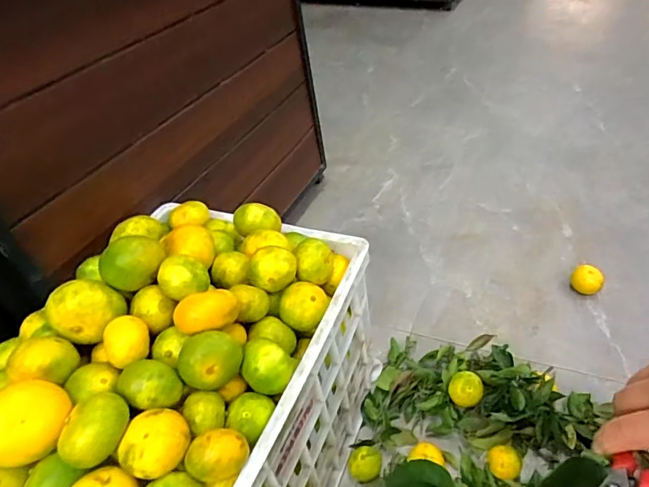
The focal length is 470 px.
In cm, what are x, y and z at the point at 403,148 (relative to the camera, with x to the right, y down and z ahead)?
(23.1, -27.4, 131.8)

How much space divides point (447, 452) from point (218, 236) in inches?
18.49

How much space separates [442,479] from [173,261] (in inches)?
13.36

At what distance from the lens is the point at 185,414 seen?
472mm

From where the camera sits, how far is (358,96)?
1.589 meters

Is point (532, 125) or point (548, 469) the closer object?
point (548, 469)

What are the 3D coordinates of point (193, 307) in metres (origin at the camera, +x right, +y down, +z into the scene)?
(-0.125, 0.063, 0.492)

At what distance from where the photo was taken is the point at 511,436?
0.701 m

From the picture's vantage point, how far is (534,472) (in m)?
0.652

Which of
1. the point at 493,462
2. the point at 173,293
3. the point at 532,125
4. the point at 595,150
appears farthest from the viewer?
the point at 532,125

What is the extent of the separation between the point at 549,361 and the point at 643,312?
0.217 metres

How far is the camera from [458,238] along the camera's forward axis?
3.427 feet

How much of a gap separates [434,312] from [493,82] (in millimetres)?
1019

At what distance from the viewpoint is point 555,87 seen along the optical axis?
56.52 inches

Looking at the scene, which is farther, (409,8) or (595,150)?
(409,8)

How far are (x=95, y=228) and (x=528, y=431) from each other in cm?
71.6

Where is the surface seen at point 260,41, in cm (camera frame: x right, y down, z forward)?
(-10.9, -36.2, 85.6)

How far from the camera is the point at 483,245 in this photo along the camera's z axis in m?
1.016

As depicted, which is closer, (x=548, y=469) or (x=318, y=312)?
(x=318, y=312)

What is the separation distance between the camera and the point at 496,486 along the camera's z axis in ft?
2.113

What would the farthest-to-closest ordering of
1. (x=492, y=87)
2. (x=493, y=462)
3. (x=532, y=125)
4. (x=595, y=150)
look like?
(x=492, y=87)
(x=532, y=125)
(x=595, y=150)
(x=493, y=462)

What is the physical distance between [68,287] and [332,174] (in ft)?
2.860

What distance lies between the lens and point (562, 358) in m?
0.784
